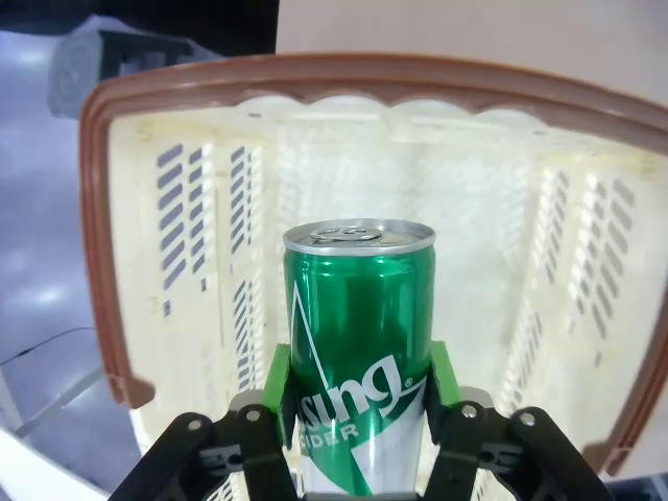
From this vantage point, how far off is the Shopping basket near x=96, y=251, in m? Answer in a sentence.
Answer: The distance from the camera to the Shopping basket near x=96, y=251 is 0.142 m.
Relative to the camera, is point x=108, y=239 farther off than point x=527, y=76? (Y/N)
Answer: Y
How far into the scene is point x=637, y=354, counting from the camera, in m? Answer in a sentence.
Answer: From the viewpoint of this photo, point x=637, y=354 is 0.116 m away.
